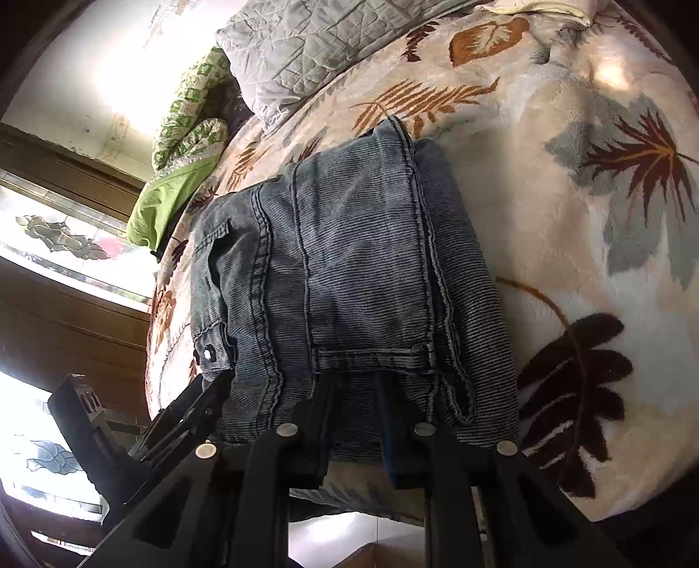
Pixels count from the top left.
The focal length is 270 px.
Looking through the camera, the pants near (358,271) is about 12 cm away.
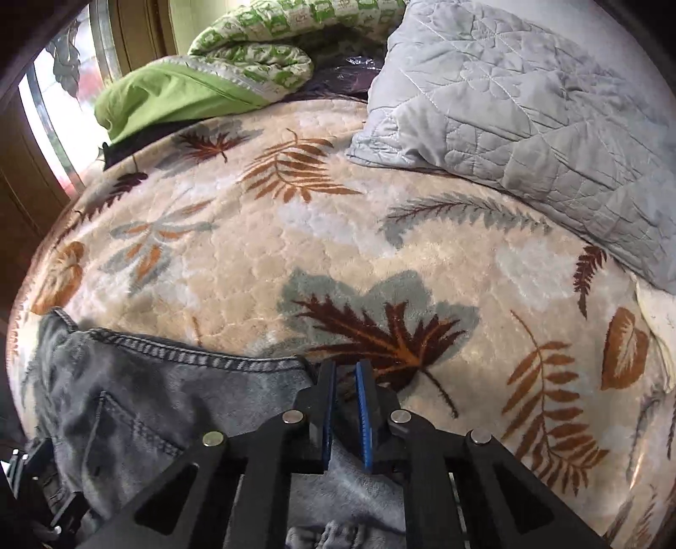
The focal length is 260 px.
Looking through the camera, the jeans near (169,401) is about 12 cm away.
